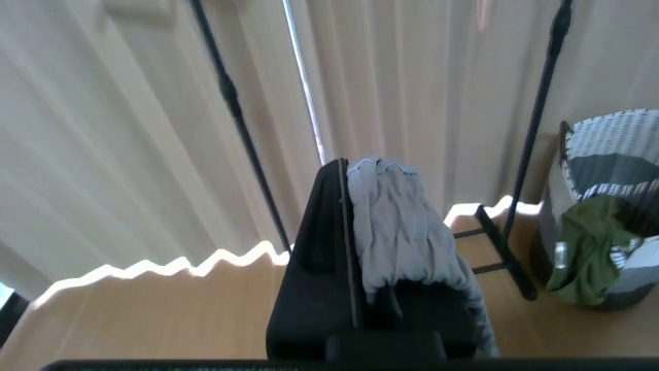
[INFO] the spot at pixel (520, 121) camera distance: 1.078 metres
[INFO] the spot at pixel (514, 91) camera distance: 1.007 metres
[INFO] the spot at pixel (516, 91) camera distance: 1.007 metres
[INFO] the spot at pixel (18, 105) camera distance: 0.916 metres
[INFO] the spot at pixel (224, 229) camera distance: 1.313 metres
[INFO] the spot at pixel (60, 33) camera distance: 0.807 metres
